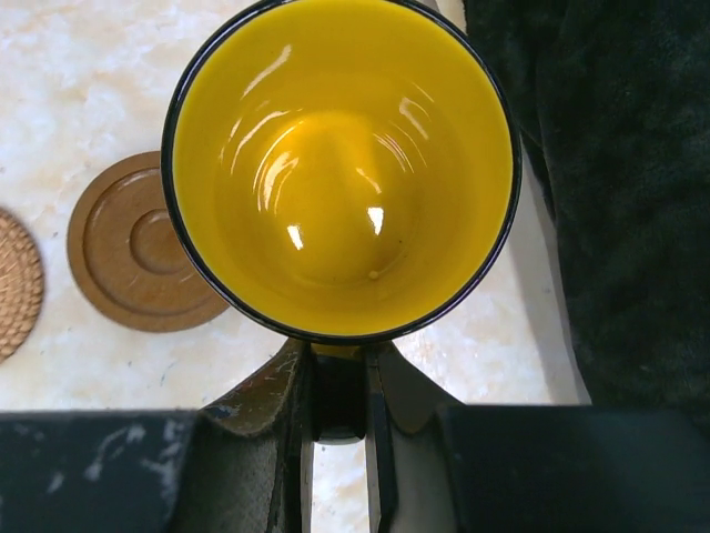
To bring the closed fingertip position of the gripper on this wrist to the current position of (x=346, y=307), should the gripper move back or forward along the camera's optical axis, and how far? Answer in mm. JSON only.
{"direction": "back", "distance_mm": 24}

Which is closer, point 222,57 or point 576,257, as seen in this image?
point 222,57

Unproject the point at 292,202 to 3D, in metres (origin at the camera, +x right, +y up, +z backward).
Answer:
(-0.020, 0.022, -0.139)

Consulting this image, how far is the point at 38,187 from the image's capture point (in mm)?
261

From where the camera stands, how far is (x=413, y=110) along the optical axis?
0.413 ft

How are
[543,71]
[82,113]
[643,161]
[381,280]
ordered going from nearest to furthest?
[381,280], [643,161], [543,71], [82,113]

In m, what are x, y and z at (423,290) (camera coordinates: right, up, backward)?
(0.018, -0.005, -0.117)

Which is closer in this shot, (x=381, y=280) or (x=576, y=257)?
(x=381, y=280)

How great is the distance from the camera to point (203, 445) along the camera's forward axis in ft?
0.128

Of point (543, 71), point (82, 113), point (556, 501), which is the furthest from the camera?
point (82, 113)

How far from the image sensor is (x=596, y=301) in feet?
0.790

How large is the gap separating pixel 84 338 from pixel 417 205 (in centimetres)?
22.4

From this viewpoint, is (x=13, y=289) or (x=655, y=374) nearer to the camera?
(x=655, y=374)

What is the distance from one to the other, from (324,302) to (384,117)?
5.9 centimetres

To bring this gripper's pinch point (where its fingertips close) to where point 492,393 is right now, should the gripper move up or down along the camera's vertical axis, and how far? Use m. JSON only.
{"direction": "down", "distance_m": 0.059}

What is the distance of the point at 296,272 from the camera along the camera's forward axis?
14.0cm

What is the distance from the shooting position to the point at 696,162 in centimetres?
16.9

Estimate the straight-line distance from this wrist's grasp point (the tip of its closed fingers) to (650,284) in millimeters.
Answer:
152

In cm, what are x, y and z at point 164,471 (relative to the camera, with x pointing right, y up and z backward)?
(-1.4, -1.5, -3.2)

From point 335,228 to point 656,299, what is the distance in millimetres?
159

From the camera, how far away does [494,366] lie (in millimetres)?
280

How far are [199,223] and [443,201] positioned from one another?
69 mm

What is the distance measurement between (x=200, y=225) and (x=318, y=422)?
0.061 meters

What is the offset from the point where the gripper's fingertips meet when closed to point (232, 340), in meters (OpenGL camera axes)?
(-0.071, -0.023, -0.116)

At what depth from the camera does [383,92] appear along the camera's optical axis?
4.97 inches

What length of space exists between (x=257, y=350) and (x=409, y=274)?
6.43 inches

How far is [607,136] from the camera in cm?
20.1
